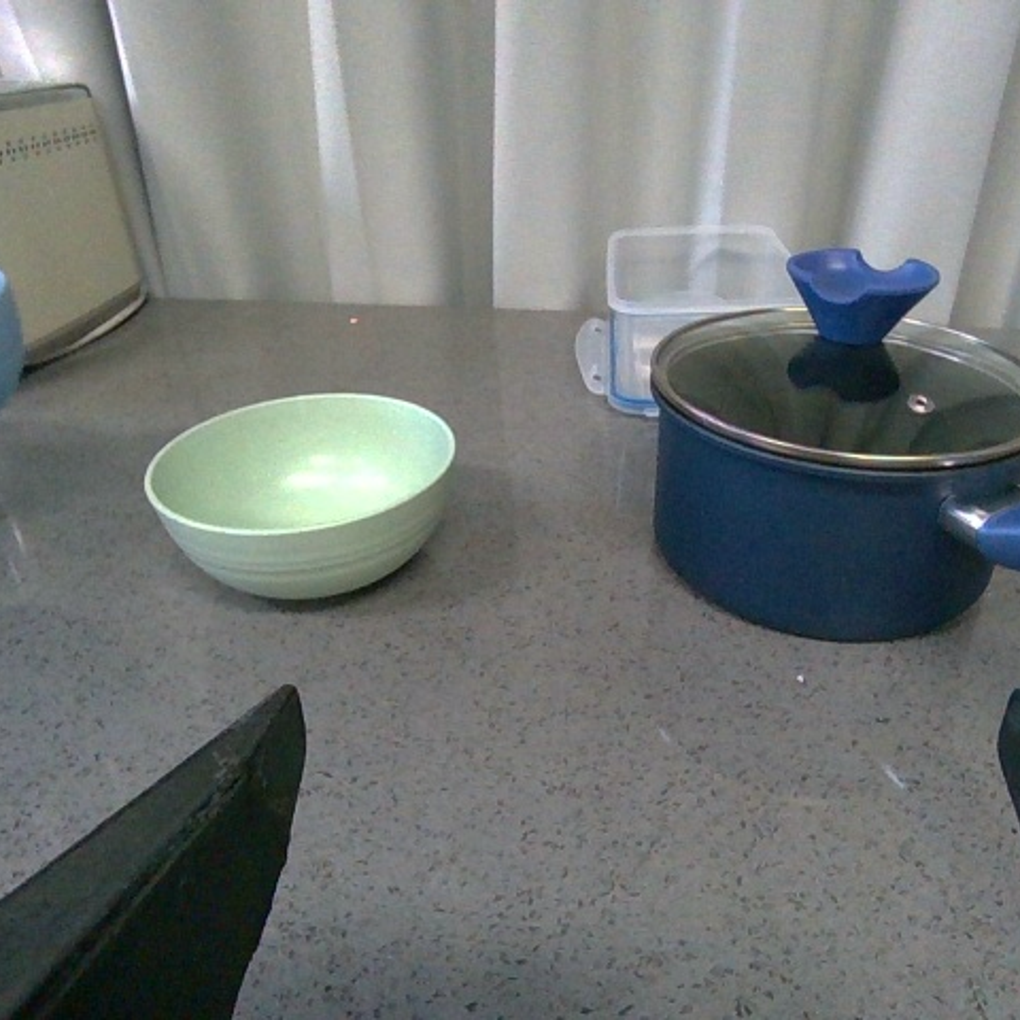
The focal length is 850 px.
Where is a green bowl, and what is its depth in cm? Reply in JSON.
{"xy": [298, 498], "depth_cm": 42.8}
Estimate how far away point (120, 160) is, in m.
0.705
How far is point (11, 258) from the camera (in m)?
0.585
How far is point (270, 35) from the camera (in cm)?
65.9
